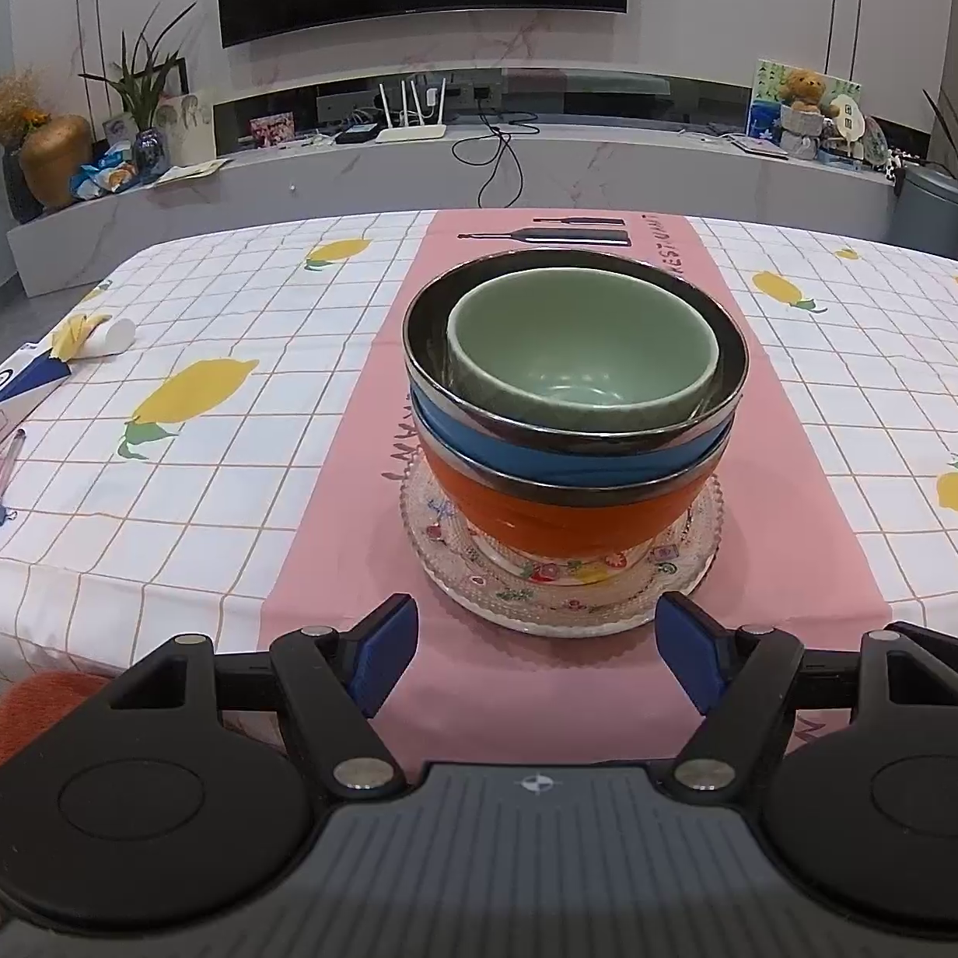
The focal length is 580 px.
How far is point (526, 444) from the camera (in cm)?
16.8
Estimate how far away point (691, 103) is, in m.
1.51
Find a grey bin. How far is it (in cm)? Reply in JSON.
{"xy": [932, 215], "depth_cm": 125.0}
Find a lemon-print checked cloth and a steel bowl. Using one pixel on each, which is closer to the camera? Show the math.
Lemon-print checked cloth: at (168, 468), depth ~ 30.8 cm
Steel bowl: at (427, 359), depth ~ 18.6 cm
Depths: 18.6 < 30.8
Closer: steel bowl
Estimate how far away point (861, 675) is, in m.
0.08
